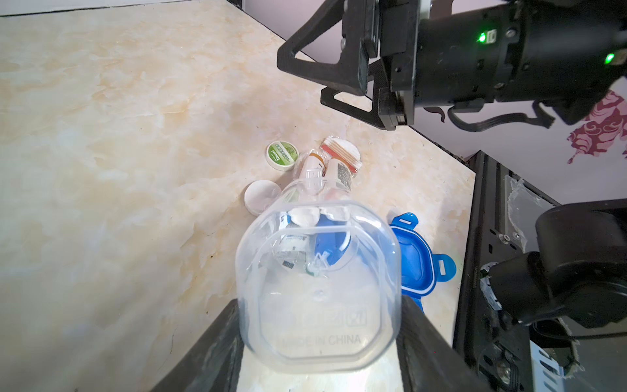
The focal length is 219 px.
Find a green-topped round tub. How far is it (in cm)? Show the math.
Location: (282, 155)
Edges: (266, 147), (295, 162)
Apparent size = sqrt((295 - 266)^2 + (162 - 147)^2) = 33 px
Physical size ≈ 4.5 cm
Depth = focal length * physical size / apparent size = 219 * 4.5 / 33 = 29.9 cm
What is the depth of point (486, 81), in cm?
13.8
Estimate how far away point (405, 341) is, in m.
0.082
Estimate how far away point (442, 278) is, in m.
0.280
